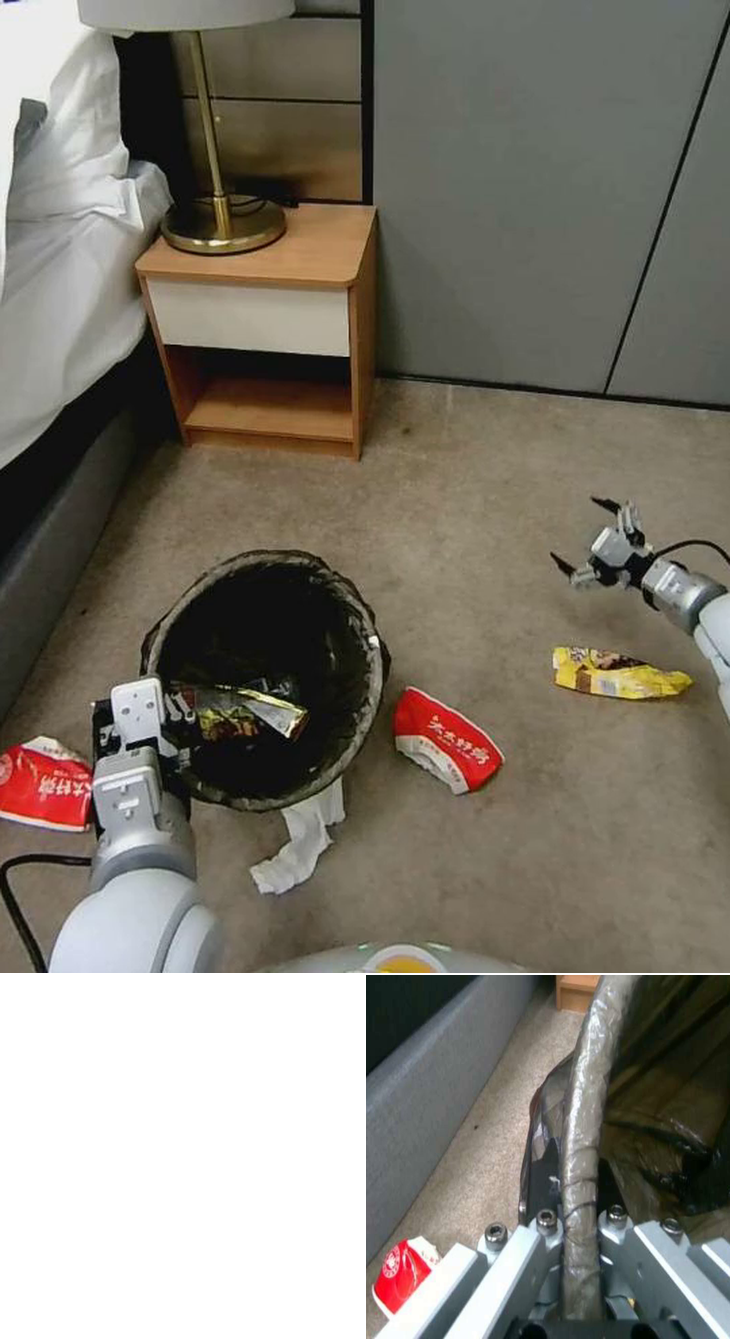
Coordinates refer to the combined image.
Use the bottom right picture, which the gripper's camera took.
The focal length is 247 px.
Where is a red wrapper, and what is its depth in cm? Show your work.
Pixel: (399, 1275)
Edge pixels: (376, 1301), (428, 1241)
Apparent span = sqrt((428 - 376)^2 + (1301 - 1241)^2) = 79 px
Actual span ≈ 12.2 cm
Distance = focal length * actual span / apparent span = 247 * 12.2 / 79 = 38.1 cm
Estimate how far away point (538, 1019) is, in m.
0.777
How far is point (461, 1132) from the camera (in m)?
0.562
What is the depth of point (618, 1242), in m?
0.091
